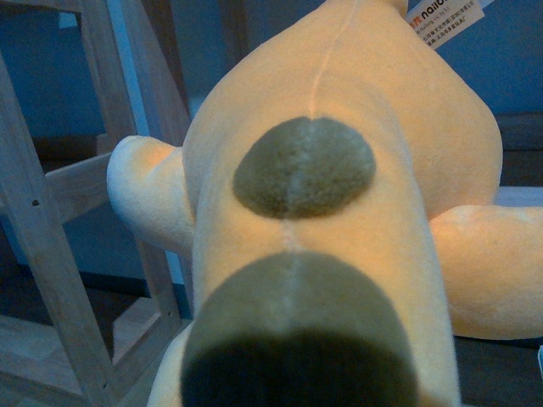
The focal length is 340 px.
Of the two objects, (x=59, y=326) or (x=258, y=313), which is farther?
(x=59, y=326)

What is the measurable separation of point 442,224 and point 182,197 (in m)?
0.083

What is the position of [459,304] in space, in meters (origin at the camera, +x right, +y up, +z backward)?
(0.054, -0.028, -0.096)

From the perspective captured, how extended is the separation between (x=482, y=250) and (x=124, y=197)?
0.121 meters

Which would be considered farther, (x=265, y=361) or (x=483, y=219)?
(x=483, y=219)

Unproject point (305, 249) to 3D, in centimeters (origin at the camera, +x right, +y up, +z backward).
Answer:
(0.7, -0.8, -6.6)

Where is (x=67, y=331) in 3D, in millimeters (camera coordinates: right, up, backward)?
(-346, -211, -567)

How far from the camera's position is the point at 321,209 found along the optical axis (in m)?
0.067

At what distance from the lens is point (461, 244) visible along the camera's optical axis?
0.096m

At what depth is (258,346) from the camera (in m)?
0.059

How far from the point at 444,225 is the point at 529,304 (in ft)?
0.096

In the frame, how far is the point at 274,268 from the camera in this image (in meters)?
0.066

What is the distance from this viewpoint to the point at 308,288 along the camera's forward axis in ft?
0.204

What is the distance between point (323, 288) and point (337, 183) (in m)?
0.020

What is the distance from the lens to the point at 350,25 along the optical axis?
110 millimetres

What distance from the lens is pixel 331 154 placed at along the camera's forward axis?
0.067 metres

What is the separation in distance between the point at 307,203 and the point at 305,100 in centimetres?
2.4

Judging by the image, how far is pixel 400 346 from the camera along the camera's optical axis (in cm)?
5.9

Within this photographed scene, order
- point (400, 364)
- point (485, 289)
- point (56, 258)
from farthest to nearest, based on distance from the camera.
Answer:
1. point (56, 258)
2. point (485, 289)
3. point (400, 364)

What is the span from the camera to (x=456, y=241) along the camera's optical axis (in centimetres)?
9.7

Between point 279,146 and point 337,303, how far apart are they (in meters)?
0.032

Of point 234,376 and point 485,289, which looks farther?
point 485,289

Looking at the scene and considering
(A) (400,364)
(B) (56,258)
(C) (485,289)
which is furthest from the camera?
(B) (56,258)
